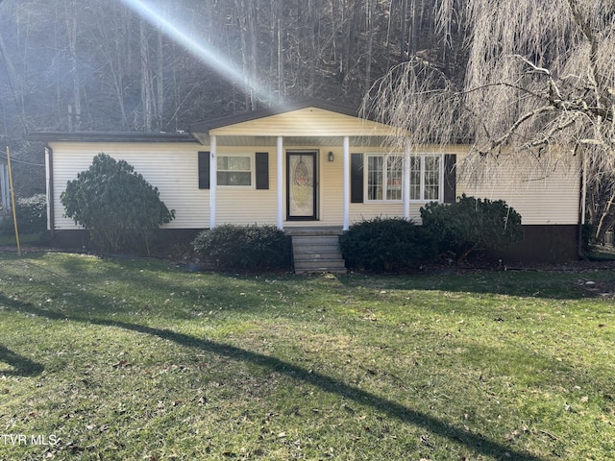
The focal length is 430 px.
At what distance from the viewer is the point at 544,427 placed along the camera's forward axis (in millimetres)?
3062

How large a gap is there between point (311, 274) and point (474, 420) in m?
6.08

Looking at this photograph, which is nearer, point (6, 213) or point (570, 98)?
point (570, 98)

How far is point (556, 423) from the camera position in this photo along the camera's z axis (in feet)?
10.3

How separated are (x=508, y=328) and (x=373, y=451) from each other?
3.30 meters

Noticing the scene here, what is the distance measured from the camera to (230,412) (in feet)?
10.6

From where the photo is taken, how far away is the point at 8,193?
16828mm

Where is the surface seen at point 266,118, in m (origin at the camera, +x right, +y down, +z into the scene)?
(-0.97, -2.66, 10.21)

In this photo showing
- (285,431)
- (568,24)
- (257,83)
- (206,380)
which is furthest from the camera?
(257,83)

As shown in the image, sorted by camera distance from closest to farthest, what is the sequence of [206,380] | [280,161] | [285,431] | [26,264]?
[285,431] < [206,380] < [26,264] < [280,161]

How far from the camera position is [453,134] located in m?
8.41

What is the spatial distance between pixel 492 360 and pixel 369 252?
5114 millimetres

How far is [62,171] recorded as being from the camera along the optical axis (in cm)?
1110

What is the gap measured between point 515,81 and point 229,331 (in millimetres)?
6107

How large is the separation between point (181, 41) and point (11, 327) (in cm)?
2134

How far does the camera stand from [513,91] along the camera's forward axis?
23.5 ft

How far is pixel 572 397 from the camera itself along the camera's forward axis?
3.52m

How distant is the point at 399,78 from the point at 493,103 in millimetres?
1848

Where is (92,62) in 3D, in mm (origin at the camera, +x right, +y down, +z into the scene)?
(-13029, -10172, 26031)

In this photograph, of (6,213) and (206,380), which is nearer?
(206,380)

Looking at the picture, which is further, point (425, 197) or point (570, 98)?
point (425, 197)

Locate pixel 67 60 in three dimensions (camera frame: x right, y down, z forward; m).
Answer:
(-14.63, -10.41, 26.19)

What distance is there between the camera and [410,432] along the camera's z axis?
2.98 meters
